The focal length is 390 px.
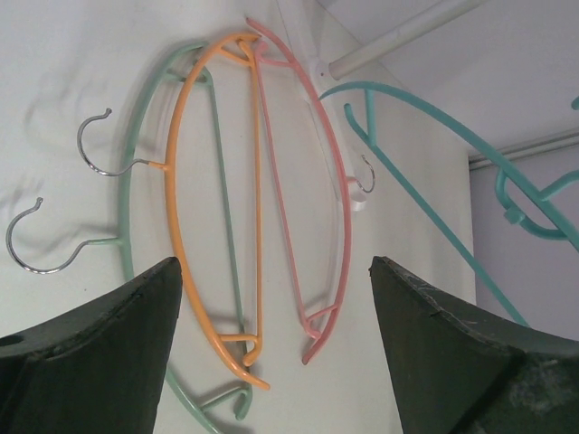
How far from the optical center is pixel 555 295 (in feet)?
2.581

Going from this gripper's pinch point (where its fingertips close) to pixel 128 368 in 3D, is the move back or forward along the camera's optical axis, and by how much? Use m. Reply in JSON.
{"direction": "back", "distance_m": 0.054}

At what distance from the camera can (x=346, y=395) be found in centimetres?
49.2

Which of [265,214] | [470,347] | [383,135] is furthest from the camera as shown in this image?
[383,135]

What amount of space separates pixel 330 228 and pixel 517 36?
44.8 centimetres

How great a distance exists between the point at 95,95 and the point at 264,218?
20.9 cm

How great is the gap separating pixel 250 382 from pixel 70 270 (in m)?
0.198

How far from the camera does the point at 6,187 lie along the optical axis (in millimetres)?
271

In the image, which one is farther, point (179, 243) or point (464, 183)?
point (464, 183)

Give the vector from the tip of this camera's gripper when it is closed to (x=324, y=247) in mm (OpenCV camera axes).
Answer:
(50, 21, 359)

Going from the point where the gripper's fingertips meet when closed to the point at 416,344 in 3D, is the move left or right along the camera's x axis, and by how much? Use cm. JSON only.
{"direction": "right", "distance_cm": 3.8}

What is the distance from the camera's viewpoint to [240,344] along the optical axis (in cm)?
38.8

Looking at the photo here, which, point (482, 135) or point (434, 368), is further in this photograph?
point (482, 135)

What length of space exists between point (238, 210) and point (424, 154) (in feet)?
1.633

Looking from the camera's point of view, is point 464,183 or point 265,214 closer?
point 265,214

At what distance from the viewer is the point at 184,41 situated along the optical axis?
0.405m

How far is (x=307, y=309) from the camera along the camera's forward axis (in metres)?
0.467

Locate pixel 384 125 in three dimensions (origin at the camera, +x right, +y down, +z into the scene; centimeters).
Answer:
(16.4, -15.9, 67.7)

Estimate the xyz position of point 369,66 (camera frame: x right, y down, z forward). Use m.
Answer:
(0.139, -0.263, 0.679)

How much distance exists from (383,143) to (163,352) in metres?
0.599

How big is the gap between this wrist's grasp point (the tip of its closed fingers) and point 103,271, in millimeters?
217

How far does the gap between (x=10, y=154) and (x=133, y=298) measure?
24.9 centimetres

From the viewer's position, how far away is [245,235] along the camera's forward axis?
1.374 ft

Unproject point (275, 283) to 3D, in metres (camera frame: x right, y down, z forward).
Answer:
(-0.016, 0.075, 0.438)

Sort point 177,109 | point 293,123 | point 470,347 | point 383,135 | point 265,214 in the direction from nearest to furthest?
point 470,347 < point 177,109 < point 265,214 < point 293,123 < point 383,135

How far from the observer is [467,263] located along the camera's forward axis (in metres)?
0.838

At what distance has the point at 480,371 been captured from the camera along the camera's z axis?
69mm
